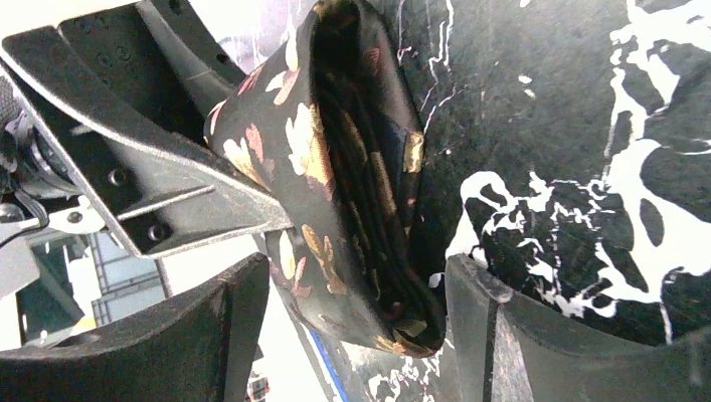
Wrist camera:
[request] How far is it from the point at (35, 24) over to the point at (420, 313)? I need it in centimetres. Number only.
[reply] 68.4
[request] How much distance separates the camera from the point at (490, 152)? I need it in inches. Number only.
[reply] 4.8
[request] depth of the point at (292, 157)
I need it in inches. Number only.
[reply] 5.4
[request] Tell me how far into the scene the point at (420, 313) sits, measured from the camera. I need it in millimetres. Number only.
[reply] 166
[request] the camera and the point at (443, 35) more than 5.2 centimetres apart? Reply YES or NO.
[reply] YES
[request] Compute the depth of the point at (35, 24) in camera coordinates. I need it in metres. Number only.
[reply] 0.601
